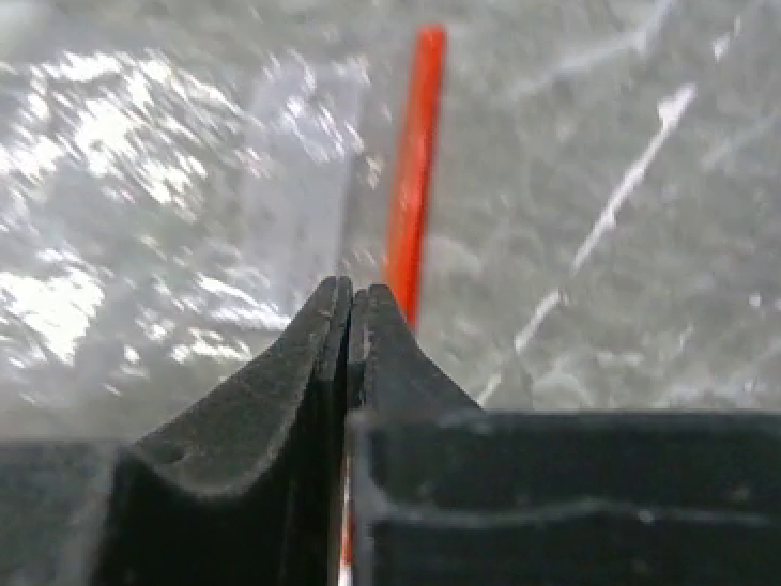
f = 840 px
the zip-top bag at x=127, y=214 distance along gripper axis (inches) ... 6.7
the zipper at x=416, y=165 distance along gripper axis (inches) ... 7.0
the zipper at x=416, y=165 offset left or right (inches) ... right 0.6
